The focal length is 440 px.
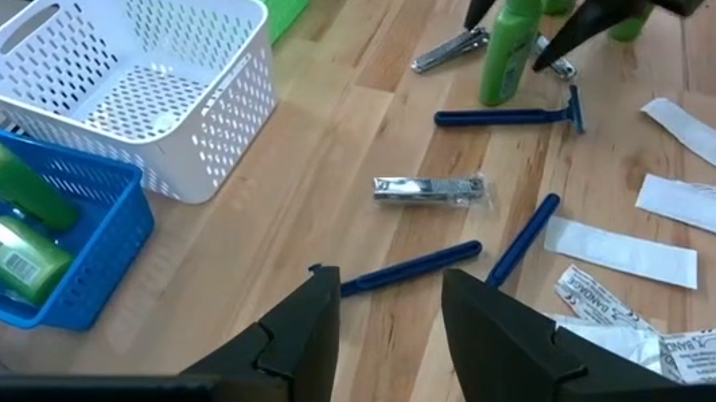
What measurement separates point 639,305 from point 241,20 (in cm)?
34.1

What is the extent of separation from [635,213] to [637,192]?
0.70 inches

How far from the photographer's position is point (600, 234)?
295 mm

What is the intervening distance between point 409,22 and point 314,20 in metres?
0.096

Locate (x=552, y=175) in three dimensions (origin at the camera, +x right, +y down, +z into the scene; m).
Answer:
(0.144, -0.019, 0.325)

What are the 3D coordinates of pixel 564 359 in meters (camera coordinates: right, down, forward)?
(0.030, 0.023, 0.062)

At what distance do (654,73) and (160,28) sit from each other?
429mm

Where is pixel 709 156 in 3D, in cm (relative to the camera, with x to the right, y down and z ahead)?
(26.0, -3.3, 32.3)

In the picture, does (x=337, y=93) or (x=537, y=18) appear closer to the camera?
(x=537, y=18)

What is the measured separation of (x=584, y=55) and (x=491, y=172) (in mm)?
161

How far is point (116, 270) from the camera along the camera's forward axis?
284 millimetres

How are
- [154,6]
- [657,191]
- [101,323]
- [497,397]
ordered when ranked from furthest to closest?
[154,6] → [657,191] → [101,323] → [497,397]

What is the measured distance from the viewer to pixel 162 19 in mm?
378

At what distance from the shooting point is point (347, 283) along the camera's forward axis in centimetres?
28.2

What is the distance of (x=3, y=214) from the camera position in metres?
0.330

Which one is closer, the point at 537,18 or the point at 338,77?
the point at 537,18

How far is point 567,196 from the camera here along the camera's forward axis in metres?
0.313

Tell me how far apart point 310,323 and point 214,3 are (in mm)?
334

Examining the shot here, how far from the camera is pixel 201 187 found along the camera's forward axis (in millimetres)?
313

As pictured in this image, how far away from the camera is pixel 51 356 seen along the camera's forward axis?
273 mm

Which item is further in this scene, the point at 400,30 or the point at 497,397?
the point at 400,30

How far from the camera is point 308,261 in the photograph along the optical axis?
30.0cm

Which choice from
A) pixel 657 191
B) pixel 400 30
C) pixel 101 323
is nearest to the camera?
pixel 101 323
